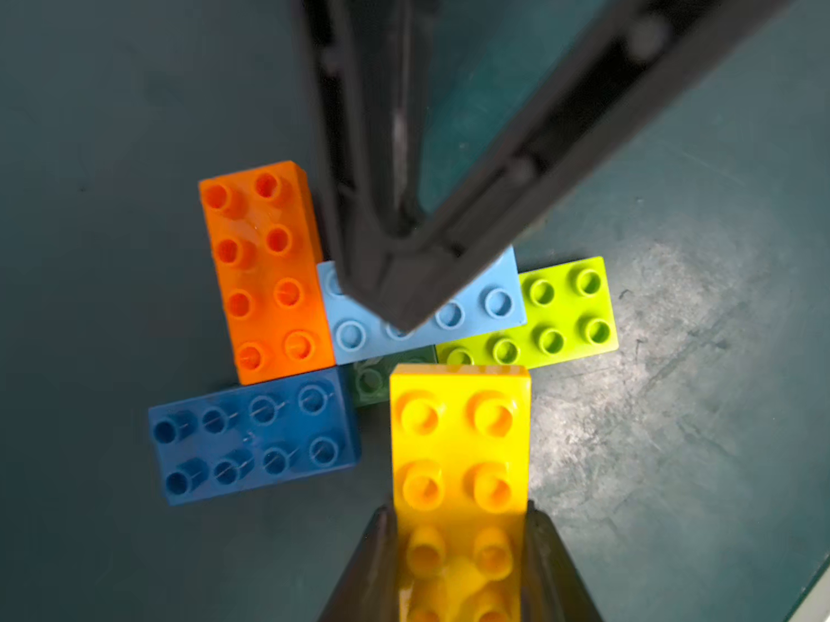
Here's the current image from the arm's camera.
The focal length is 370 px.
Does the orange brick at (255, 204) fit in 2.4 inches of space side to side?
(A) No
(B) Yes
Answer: B
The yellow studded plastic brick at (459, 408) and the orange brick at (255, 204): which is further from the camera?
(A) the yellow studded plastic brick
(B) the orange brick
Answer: B
